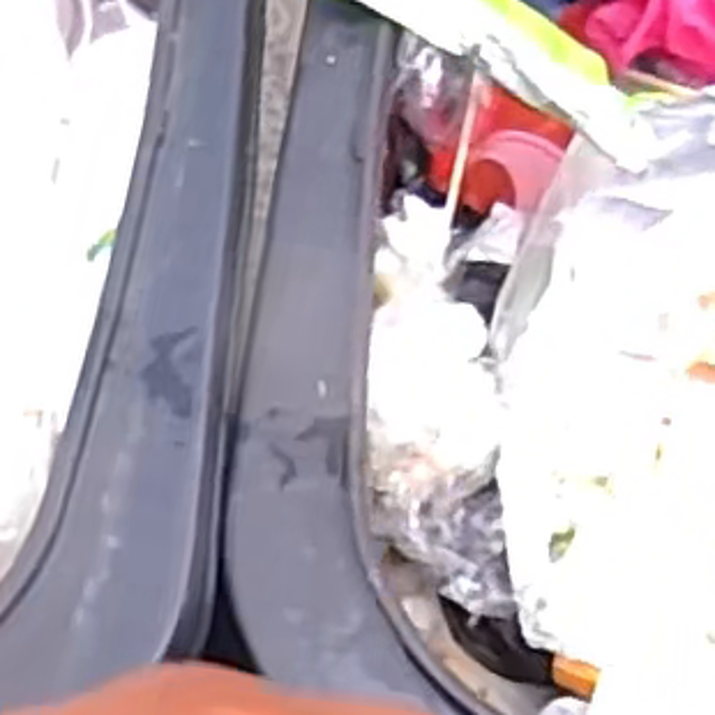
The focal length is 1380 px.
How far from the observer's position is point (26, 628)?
0.37 meters

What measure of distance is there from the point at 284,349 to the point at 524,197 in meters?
0.24

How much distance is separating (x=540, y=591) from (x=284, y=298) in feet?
0.55

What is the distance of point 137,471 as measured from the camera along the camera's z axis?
40.2 cm

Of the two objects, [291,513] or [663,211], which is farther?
[663,211]

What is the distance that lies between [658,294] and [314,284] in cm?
18.5

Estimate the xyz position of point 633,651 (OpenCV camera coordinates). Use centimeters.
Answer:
(10.2, 10.8, 51.5)

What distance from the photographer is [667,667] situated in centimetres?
50.6

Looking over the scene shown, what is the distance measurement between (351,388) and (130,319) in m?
0.07

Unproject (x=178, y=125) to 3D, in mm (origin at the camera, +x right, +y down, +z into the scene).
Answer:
(-61, -79, 465)

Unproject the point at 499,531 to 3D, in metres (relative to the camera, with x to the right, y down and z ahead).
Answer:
(0.056, 0.068, 0.545)

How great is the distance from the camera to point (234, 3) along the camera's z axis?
498mm

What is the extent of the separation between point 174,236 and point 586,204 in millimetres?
219

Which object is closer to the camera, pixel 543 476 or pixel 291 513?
pixel 291 513

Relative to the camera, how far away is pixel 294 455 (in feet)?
1.42

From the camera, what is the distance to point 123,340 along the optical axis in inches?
16.62

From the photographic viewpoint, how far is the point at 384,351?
0.59 metres

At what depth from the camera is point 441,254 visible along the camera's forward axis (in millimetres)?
646

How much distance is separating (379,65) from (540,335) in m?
0.14

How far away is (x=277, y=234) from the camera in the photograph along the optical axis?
47.0cm
